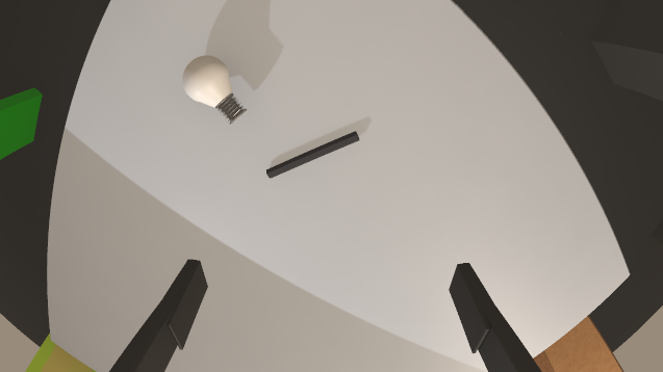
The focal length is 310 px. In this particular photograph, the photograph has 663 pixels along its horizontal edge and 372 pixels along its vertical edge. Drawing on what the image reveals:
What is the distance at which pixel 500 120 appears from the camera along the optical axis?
0.23 metres

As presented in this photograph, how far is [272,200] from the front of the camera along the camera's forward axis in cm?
26.5

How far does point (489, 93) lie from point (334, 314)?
0.28 m

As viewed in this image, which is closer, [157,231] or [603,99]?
[157,231]

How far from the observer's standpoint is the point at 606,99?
3.609 feet

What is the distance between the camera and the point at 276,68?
0.708ft

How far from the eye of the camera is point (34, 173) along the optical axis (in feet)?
4.20

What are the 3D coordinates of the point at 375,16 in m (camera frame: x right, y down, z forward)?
(0.031, -0.121, 0.199)

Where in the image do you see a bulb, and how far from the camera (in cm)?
(211, 85), 19.1 cm

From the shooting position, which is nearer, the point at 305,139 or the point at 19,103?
the point at 305,139

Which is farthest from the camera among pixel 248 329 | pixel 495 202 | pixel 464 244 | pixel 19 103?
pixel 19 103

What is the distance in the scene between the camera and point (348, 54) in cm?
21.2

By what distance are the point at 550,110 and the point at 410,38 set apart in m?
1.34

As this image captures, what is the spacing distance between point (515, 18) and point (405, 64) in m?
1.18

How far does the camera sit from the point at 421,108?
229 mm

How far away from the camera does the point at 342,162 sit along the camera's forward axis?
9.84 inches

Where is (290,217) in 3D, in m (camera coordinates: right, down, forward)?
(-0.036, 0.028, 0.273)

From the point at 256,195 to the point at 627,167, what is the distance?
81.77 inches
